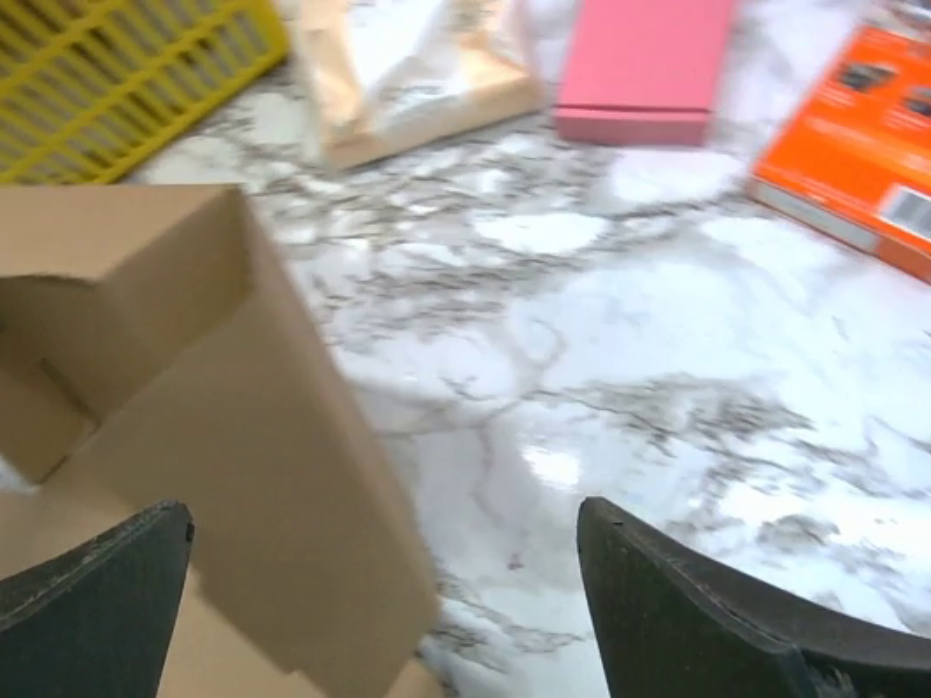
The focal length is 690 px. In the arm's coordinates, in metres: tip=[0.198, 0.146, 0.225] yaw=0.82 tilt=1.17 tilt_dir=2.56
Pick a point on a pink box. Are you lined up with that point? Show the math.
Pink box: pixel (642, 69)
Spot straight below the gripper: (551, 570)
Offset right in the picture ≈ 0.070 m
Offset up in the picture ≈ 0.257 m
Picture right, in the arm's axes = (cos(yaw), sin(yaw)) = (cos(0.82), sin(0.82)) = (0.682, 0.731)
Picture up, in the arm's axes = (-sin(yaw), cos(yaw)) = (-0.731, 0.682)
Move = offset right * picture right + offset up * picture up = 0.070 * (0.682, 0.731) + 0.257 * (-0.731, 0.682) = (-0.140, 0.226) m
New position = tip + move = (0.198, 0.146) + (-0.140, 0.226) = (0.058, 0.372) m
Length of the move = sqrt((-0.140)^2 + 0.226^2) = 0.266 m
Lined up (within 0.02 m)? 0.266 >= 0.02, so no
